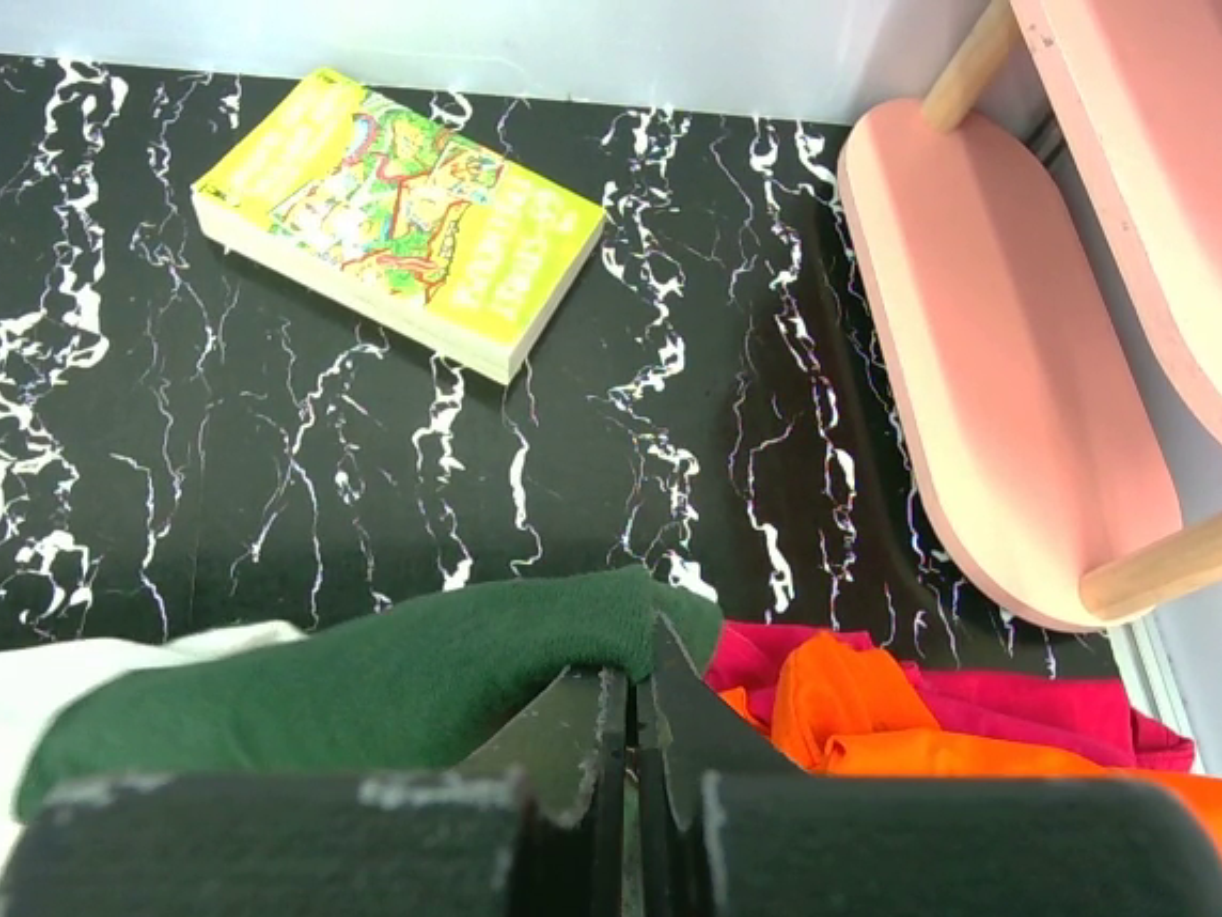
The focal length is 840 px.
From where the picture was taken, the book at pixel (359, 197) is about 47.5 centimetres away.
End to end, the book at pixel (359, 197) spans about 20.1 centimetres.
